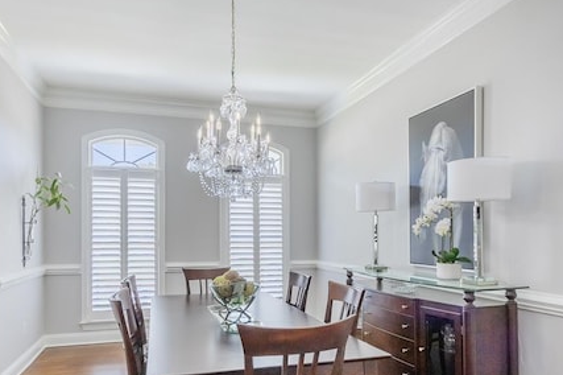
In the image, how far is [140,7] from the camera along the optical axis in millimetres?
3253

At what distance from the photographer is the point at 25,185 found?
4.26 m

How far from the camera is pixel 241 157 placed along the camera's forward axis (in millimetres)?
3085

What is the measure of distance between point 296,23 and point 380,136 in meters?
1.53

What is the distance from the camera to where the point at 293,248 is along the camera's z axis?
19.3 feet

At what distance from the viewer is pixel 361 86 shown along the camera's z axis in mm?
4843

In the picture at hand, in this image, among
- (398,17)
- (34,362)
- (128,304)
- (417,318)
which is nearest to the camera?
(128,304)

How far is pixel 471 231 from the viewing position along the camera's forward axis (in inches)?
122

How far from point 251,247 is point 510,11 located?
389cm

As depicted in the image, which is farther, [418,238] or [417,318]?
[418,238]

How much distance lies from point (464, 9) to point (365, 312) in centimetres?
249

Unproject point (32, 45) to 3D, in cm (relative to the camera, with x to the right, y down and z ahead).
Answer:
(-234, -132, 391)

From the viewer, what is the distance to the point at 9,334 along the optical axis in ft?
12.0

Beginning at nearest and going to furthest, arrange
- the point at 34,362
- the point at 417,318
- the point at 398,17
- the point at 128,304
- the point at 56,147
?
the point at 128,304 < the point at 417,318 < the point at 398,17 < the point at 34,362 < the point at 56,147

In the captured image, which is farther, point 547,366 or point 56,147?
point 56,147

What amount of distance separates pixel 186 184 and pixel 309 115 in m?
2.02

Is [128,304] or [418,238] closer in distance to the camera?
[128,304]

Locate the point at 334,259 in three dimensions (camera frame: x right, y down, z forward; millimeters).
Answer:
(685, 956, 5448)

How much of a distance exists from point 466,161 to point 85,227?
4.34m

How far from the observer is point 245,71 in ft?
15.1

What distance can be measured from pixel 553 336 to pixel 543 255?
479 millimetres

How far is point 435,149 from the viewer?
3554mm

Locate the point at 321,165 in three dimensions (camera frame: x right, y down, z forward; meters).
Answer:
(0.55, -0.29, 5.96)
